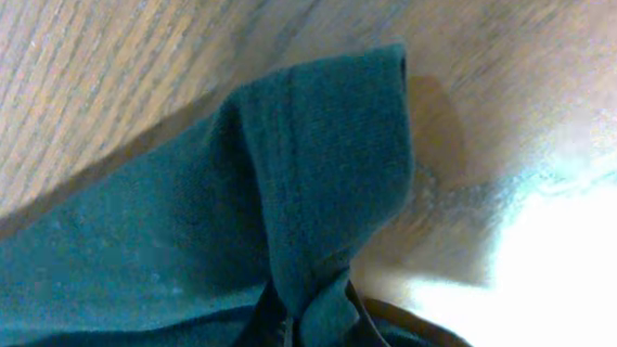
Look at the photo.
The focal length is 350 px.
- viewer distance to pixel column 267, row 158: 0.085 metres
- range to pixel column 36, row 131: 0.116 metres
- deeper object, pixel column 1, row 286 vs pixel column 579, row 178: pixel column 1, row 286
